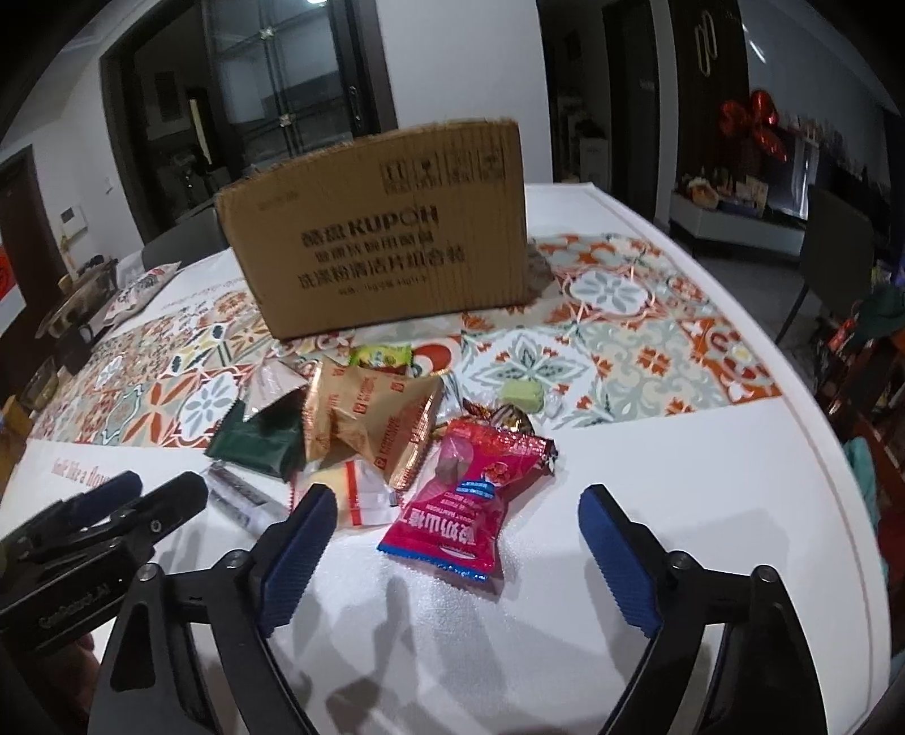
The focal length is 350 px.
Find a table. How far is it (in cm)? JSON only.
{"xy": [509, 651], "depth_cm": 11.8}
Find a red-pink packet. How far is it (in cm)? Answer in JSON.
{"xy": [470, 498], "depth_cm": 14.4}
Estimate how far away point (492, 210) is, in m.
0.222
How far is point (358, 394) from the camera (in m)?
0.179
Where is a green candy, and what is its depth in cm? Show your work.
Location: (524, 396)
Opposite edges: (498, 392), (544, 398)
Apparent size = sqrt((544 - 498)**2 + (398 - 392)**2) = 46 px
True size ~ 2.7 cm
Depth = focal length * true size / apparent size = 350 * 2.7 / 46 = 20.5 cm
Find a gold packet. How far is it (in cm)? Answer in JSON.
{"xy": [374, 419], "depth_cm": 17.4}
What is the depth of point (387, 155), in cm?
18.8
